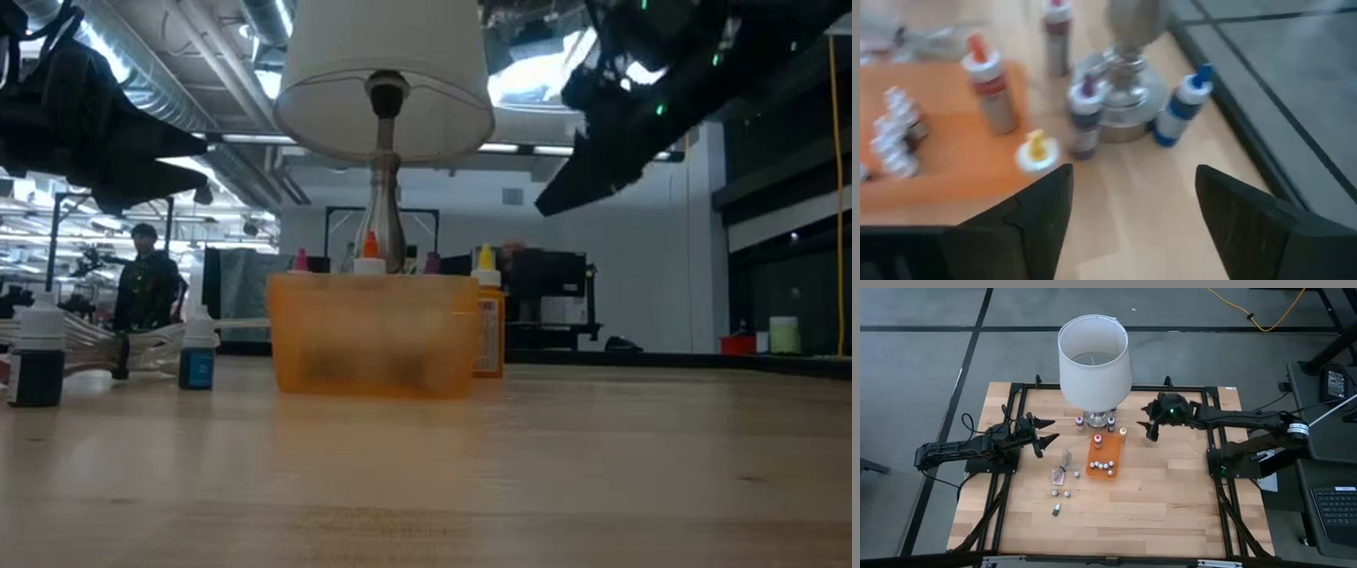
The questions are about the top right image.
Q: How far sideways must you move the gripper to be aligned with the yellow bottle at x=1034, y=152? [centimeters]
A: Left by 6.2 cm.
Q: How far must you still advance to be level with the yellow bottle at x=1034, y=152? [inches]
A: 2.6 in.
